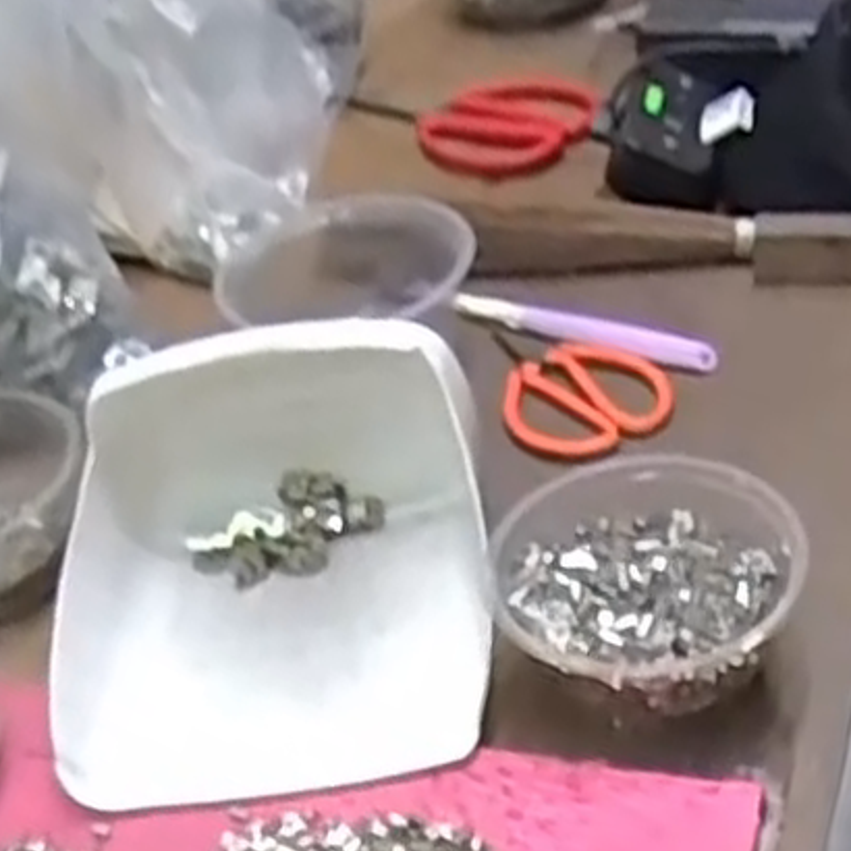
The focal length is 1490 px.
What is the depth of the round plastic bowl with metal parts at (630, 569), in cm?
52.1
